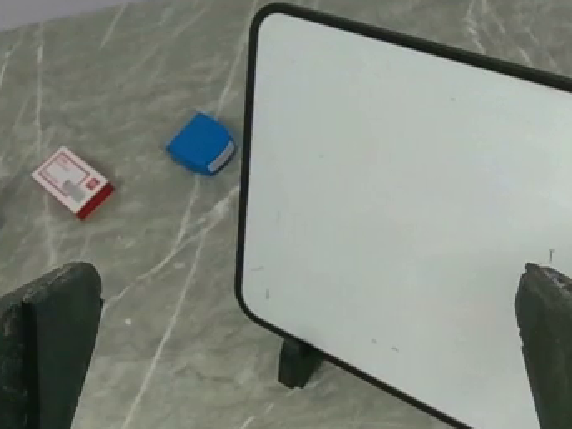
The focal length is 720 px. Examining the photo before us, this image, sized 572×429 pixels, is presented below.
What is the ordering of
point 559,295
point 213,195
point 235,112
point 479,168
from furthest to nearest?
1. point 235,112
2. point 213,195
3. point 479,168
4. point 559,295

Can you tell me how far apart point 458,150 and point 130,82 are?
0.403 meters

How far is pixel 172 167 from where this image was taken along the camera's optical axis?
1.984 ft

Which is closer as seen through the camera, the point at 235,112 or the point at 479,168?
the point at 479,168

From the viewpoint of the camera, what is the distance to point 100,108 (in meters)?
0.662

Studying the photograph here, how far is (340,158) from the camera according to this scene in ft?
1.297

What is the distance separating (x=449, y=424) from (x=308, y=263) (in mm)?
124

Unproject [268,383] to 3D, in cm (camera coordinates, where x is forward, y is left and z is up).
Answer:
(48.3, 1.1, -11.1)

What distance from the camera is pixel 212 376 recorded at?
1.628 feet

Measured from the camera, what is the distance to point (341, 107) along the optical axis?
15.07 inches

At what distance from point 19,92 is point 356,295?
441 millimetres

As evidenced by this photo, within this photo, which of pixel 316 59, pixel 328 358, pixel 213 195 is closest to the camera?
pixel 316 59

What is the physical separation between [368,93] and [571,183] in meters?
0.112

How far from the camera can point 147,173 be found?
60.7 centimetres

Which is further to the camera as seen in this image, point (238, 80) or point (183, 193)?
point (238, 80)

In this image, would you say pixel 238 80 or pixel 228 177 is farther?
pixel 238 80

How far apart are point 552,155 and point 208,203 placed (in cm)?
31.2

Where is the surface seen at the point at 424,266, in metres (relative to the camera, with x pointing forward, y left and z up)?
(0.386, -0.075, -0.028)

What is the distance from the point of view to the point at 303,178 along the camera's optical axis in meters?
0.416

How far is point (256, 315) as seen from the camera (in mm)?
480

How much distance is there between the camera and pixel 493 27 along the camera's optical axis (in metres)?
0.596

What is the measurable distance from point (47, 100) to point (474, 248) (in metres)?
0.469

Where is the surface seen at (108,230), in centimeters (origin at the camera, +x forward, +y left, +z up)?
(58.5, 14.0, -1.2)
